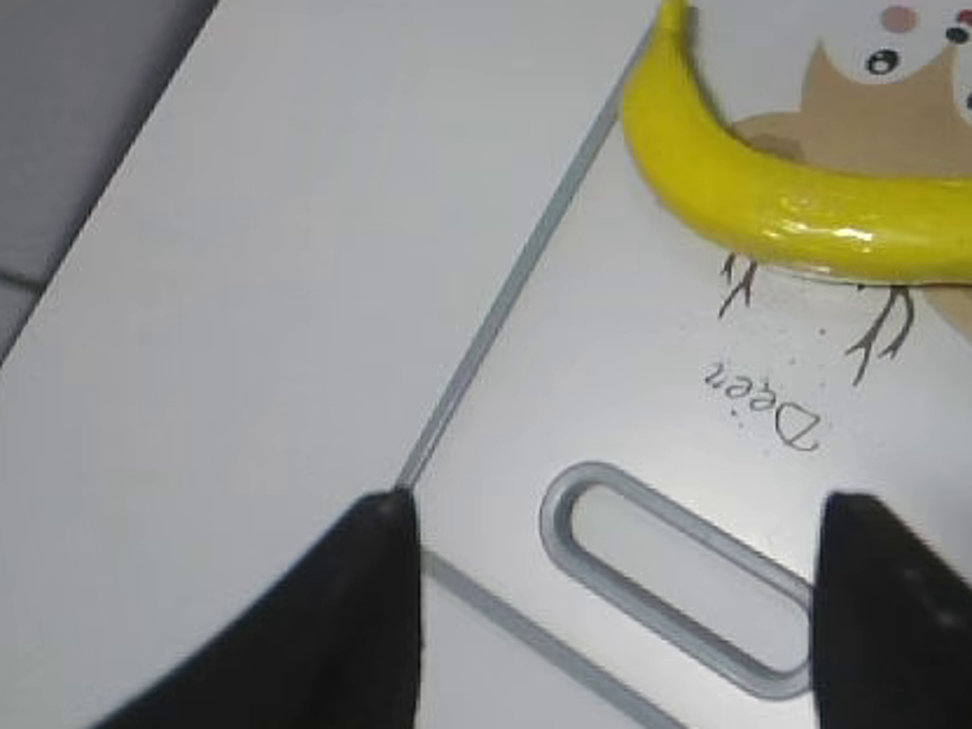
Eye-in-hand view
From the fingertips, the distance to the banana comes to 27.4 cm.
